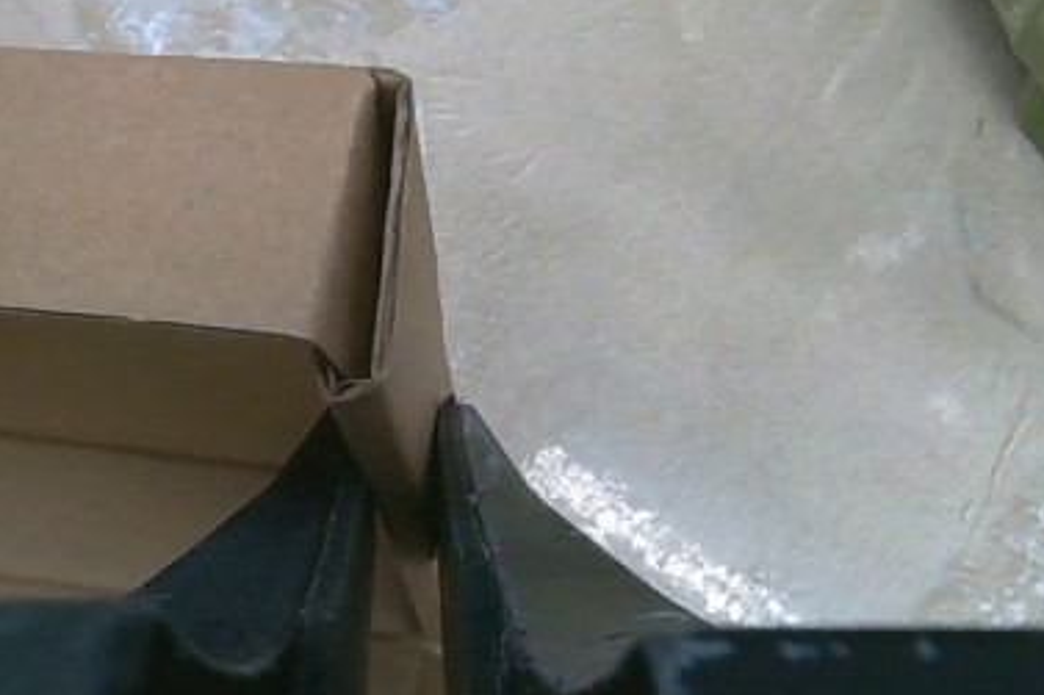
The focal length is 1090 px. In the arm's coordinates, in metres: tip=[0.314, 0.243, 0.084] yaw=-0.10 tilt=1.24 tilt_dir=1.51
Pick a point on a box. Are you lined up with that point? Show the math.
Box: pixel (20, 408)
Spot straight below the gripper: (404, 424)
Error right in the picture ≈ -0.070 m
Error up in the picture ≈ 0.012 m
Picture right, in the arm's axes = (cos(yaw), sin(yaw)) = (cos(-0.10), sin(-0.10)) = (0.995, -0.100)
Picture up, in the arm's axes = (-sin(yaw), cos(yaw)) = (0.100, 0.995)
Move = error right * picture right + error up * picture up = -0.070 * (0.995, -0.100) + 0.012 * (0.100, 0.995) = (-0.068, 0.019) m
New position = tip + move = (0.314, 0.243) + (-0.068, 0.019) = (0.246, 0.262) m
Length of the move = sqrt((-0.068)^2 + 0.019^2) = 0.071 m
Lined up (within 0.02 m)? 0.071 >= 0.02, so no
